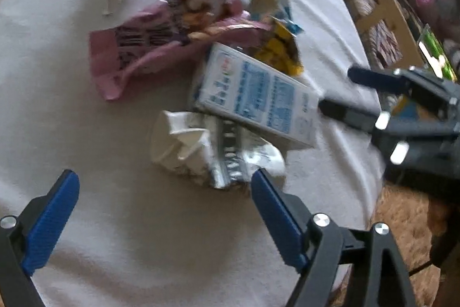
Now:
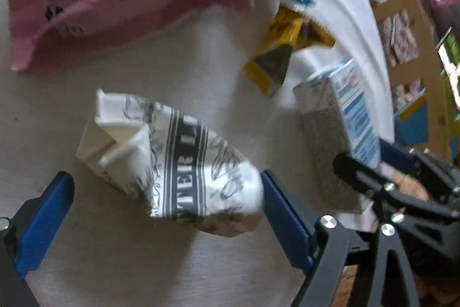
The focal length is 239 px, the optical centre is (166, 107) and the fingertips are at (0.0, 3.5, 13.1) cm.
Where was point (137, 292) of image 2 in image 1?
[198, 262]
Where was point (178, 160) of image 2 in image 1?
[224, 150]
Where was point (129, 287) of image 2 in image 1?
[192, 258]
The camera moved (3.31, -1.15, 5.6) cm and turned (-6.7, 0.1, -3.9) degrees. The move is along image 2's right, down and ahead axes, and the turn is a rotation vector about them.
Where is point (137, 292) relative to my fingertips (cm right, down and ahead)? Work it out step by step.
In image 1: (198, 262)
Lens distortion: too large to triangulate
Depth ≈ 11.3 cm
Right of the camera ≈ -1.8 cm
Down from the camera ≈ 11.3 cm
Offset = (right, down, depth) - fingertips = (-1.8, 11.3, 11.3) - (0.0, 3.5, 13.1) = (-1.8, 7.8, -1.8) cm
If I closed now, would that point be between the fingertips? no
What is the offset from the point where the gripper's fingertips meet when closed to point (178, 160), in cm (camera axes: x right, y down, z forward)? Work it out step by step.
In image 1: (224, 150)
Lens distortion: small
Corrected for the turn = (224, 150) rotated by (6.7, -0.1, 3.9) degrees = (221, 125)
Shift in x = 221 - 178 = 43 px
Pixels from centre = 221 - 166 = 55 px
Depth = (focal length * move right - pixels from centre * move ahead) / shift = (239 * 3.31 - 55 * 5.6) / 43 = (791.09 - 308) / 43 = 483.09 / 43 = 11.2 cm
Right of the camera = (x - centre x) * depth / focal length = (178 - 166) * 11.2 / 239 = 0.6 cm
Down from the camera = (y - centre y) * depth / focal length = (160 - 107) * 11.2 / 239 = 2.5 cm
Offset = (right, down, depth) - fingertips = (0.6, 2.5, 11.2) - (0.0, 3.5, 13.1) = (0.6, -1.0, -1.9) cm
If I closed now, would that point be between the fingertips? maybe
